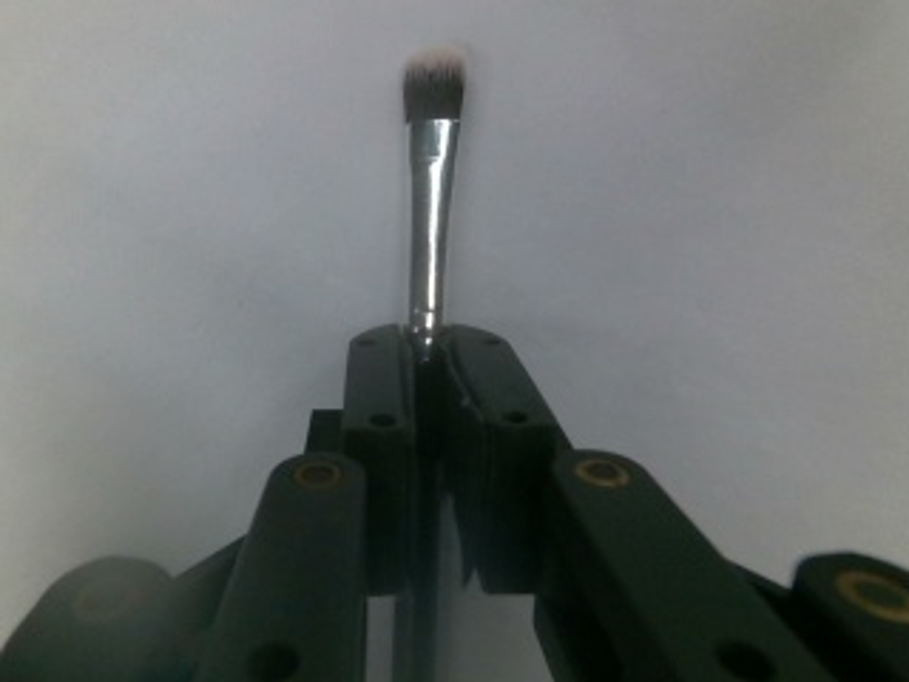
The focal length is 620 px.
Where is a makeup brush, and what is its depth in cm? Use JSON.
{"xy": [433, 89], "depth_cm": 10.3}
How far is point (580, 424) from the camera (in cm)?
10.6
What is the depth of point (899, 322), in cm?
10.2
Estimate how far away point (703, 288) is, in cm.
10.4
